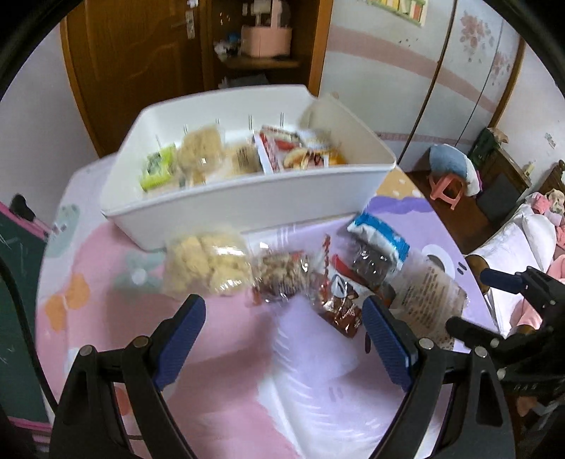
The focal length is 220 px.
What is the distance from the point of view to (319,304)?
19.4 cm

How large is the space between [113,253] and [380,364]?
331 mm

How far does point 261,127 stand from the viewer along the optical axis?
0.37 metres

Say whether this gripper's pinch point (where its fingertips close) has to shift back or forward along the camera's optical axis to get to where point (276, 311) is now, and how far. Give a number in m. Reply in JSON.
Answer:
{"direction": "forward", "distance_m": 0.068}

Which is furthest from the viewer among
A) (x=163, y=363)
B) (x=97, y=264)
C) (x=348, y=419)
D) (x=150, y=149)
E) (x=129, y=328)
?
(x=150, y=149)

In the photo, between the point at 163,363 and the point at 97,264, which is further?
the point at 97,264

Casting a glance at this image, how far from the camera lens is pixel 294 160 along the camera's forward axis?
0.22 metres

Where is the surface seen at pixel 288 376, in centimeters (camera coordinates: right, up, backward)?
(0.7, -12.2, -16.5)

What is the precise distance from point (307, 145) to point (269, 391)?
1.048ft

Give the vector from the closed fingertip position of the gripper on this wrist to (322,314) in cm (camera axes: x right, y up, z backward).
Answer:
(3.9, -3.6, -6.4)

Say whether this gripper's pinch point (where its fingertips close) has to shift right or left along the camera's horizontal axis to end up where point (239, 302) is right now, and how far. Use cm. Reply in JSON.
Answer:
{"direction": "left", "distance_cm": 4.0}

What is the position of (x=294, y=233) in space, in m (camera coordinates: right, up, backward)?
(0.016, 0.007, -0.247)

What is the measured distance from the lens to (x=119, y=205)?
18.2 cm

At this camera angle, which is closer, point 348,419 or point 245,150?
point 348,419

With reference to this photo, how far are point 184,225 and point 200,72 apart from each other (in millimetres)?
1288

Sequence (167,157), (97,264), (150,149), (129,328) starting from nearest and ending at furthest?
(129,328)
(97,264)
(167,157)
(150,149)

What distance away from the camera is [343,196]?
22.5cm

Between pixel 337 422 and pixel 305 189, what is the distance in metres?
0.22

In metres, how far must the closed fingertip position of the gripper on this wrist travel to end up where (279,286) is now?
0.05

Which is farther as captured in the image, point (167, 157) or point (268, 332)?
point (167, 157)

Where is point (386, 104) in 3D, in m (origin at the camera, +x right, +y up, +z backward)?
(0.538, 0.684, -0.851)

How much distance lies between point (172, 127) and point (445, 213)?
1.66 meters

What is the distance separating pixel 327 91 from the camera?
73.3 centimetres

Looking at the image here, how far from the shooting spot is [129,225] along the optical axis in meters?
0.17

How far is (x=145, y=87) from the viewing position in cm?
86.6

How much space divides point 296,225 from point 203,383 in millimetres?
196

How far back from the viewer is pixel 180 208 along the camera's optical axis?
0.568ft
